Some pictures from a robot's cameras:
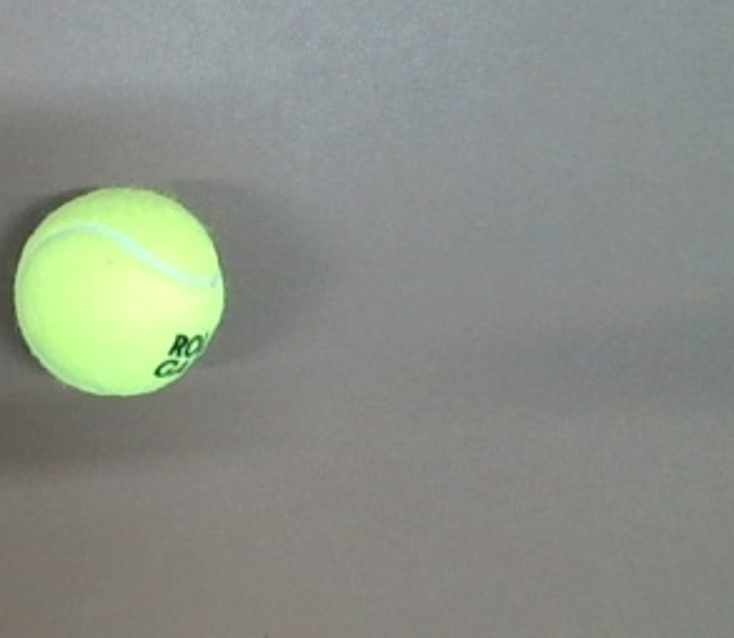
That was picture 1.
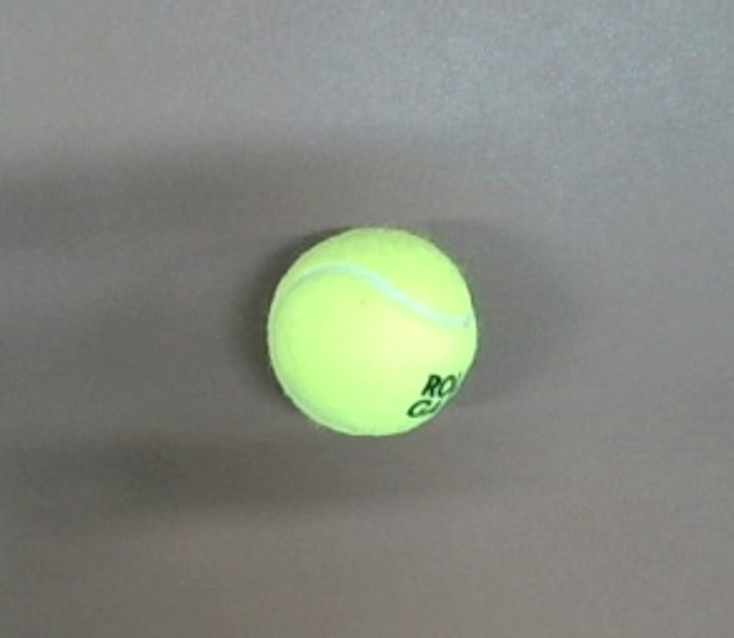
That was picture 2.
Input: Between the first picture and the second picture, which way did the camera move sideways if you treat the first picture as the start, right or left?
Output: left
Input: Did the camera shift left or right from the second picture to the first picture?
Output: right
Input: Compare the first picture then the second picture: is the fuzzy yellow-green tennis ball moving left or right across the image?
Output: right
